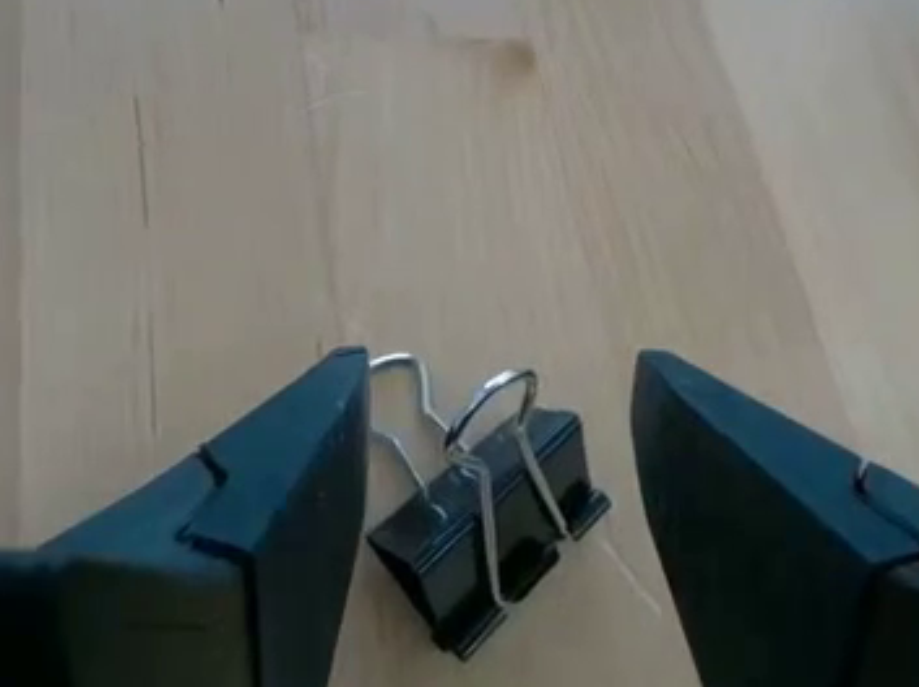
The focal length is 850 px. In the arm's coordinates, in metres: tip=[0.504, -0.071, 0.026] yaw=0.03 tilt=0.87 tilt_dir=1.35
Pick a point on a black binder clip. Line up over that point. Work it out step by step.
Black binder clip: pixel (485, 511)
Where the gripper would land: (436, 435)
Error right in the image ≈ 0.003 m
Error up in the image ≈ -0.013 m
Image right, in the arm's axes = (cos(yaw), sin(yaw)) = (cos(0.03), sin(0.03)) = (1.000, 0.030)
Image up, in the arm's axes = (-sin(yaw), cos(yaw)) = (-0.030, 1.000)
Move = error right · image right + error up · image up = 0.003 · (1.000, 0.030) + (-0.013) · (-0.030, 1.000) = (0.003, -0.013) m
New position = tip + move = (0.504, -0.071) + (0.003, -0.013) = (0.507, -0.084) m
Distance to move = √(0.003² + (-0.013)²) = 0.013 m
Already lined up (within 0.02 m)? 0.013 < 0.02, so yes
